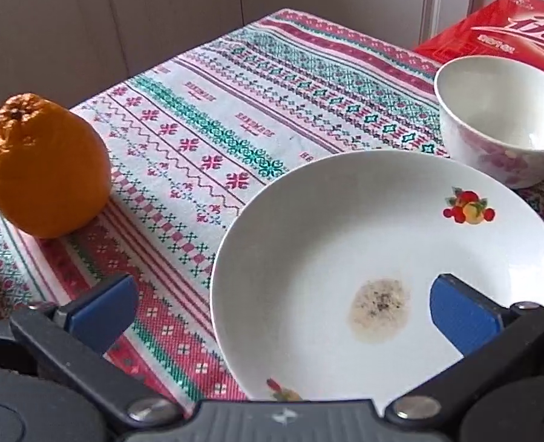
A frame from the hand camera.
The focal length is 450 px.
* **which nearer point (446, 126) vs point (437, 55):** Point (446, 126).
* **Euclidean point (112, 209)–point (468, 128):** 0.232 metres.
* **distance camera to point (112, 209):** 0.290 metres.
* **viewer distance to point (123, 123):** 0.353 metres.
